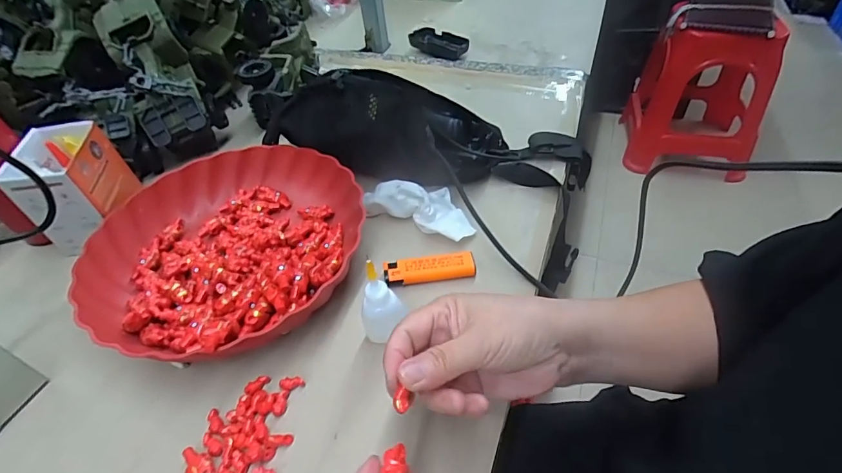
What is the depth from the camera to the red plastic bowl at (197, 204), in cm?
40.4
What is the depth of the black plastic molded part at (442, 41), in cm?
75.9
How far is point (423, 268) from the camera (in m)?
0.376
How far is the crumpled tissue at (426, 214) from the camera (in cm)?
43.1
